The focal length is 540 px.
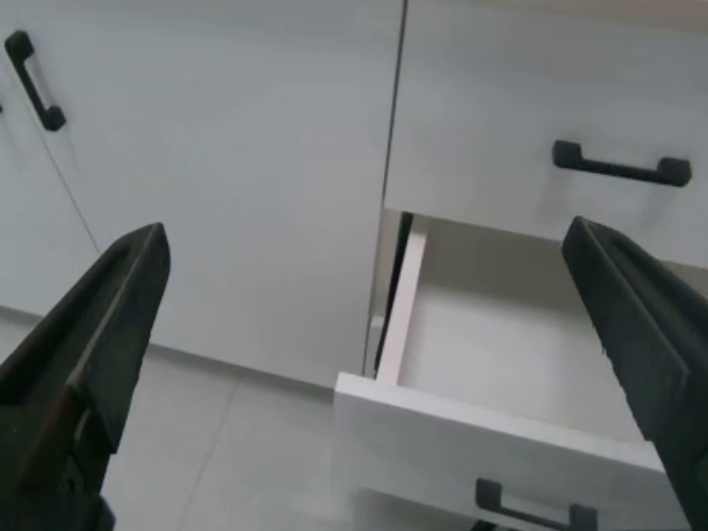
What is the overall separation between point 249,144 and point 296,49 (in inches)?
4.29

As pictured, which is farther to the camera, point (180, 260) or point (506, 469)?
point (180, 260)

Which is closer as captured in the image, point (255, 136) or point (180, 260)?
point (255, 136)

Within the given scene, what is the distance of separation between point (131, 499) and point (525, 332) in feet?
2.05

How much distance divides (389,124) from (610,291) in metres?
0.34

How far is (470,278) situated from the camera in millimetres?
680

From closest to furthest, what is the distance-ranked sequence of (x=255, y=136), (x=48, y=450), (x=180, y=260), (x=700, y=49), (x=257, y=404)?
1. (x=48, y=450)
2. (x=700, y=49)
3. (x=255, y=136)
4. (x=180, y=260)
5. (x=257, y=404)

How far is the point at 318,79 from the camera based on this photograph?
404 millimetres

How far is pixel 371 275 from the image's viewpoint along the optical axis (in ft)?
1.88

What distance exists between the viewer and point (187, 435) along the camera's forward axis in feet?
2.80

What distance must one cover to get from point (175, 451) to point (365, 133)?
2.099 ft

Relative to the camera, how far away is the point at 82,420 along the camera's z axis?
8.1 centimetres

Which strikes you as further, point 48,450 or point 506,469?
point 506,469

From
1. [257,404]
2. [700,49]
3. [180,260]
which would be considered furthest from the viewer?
[257,404]

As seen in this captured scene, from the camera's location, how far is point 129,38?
41.2 centimetres

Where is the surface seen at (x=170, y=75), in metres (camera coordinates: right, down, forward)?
(-0.151, -0.156, 0.431)

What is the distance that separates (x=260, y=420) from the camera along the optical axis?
87.3 centimetres

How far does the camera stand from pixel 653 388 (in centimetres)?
9.8

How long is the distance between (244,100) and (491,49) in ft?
0.65

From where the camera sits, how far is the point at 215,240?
23.24 inches

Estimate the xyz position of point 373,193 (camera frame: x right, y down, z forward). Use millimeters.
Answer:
(17, -65, 484)

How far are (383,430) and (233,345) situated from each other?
389mm

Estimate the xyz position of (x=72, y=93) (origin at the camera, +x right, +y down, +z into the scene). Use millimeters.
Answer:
(-255, -156, 469)
